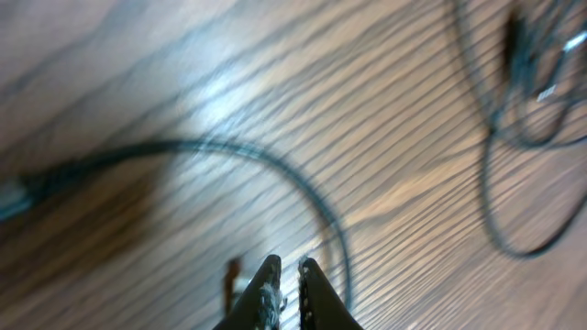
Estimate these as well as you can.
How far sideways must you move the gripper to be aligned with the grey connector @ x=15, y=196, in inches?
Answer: The horizontal offset in the image from the tool tip to the grey connector @ x=15, y=196 is 3.3 inches left.
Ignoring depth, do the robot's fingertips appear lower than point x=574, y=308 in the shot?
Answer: No.
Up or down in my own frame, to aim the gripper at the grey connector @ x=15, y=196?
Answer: In the gripper's own frame, pointing straight at the grey connector @ x=15, y=196 requires the gripper to move up.
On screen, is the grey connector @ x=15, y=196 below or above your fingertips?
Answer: The grey connector @ x=15, y=196 appears above the fingertips in the picture.
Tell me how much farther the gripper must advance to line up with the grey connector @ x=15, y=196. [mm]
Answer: The approach depth from the fingertips to the grey connector @ x=15, y=196 is about 6 millimeters.
